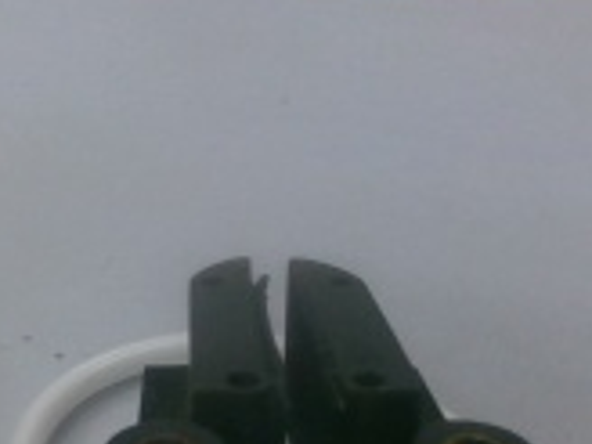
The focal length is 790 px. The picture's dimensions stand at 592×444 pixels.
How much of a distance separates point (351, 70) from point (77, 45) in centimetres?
10.2

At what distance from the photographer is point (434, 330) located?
17.9cm

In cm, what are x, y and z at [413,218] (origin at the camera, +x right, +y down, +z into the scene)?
(2.9, -0.1, 20.8)

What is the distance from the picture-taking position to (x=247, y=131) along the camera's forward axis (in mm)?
240

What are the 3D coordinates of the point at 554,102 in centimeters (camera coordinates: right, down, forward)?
(7.5, -3.5, 24.4)

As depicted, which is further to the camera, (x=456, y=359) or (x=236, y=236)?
(x=236, y=236)

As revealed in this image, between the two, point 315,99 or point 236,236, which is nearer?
point 236,236

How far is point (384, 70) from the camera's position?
10.35 inches

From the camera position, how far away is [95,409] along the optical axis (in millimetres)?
162

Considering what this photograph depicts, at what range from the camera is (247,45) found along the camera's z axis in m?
0.28

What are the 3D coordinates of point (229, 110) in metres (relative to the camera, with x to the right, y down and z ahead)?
(-0.022, -0.035, 0.249)

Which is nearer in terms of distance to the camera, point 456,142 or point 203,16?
point 456,142

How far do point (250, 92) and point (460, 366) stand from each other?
0.404ft

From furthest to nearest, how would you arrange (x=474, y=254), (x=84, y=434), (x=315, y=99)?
(x=315, y=99) > (x=474, y=254) > (x=84, y=434)

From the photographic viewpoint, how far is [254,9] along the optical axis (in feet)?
0.98

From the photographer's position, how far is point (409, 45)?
10.77 inches

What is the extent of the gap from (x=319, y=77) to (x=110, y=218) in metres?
0.09

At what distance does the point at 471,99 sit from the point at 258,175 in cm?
7.1

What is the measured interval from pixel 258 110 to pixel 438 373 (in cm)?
11.2

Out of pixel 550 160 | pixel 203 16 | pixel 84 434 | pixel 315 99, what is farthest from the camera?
pixel 203 16

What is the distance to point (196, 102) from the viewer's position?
254 mm

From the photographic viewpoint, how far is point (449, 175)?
22.1 centimetres

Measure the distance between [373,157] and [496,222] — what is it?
40 millimetres
